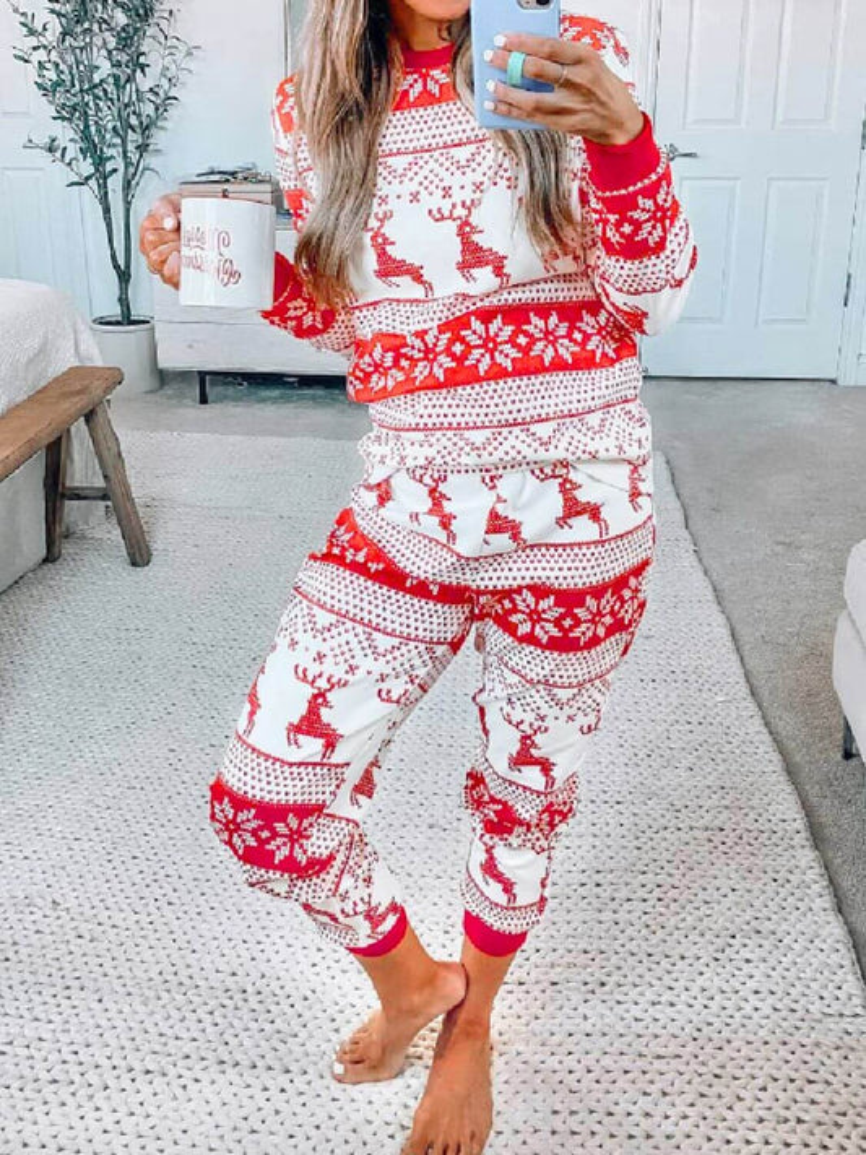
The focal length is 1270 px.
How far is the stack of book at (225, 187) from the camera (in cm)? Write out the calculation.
Edges: (179, 182), (282, 199)
Actual span ≈ 34.8 cm
Span in pixels = sqrt((282 - 179)^2 + (199 - 182)^2) = 104 px
Distance from the camera = focal length * actual span / span in pixels = 1270 * 34.8 / 104 = 425.0 cm
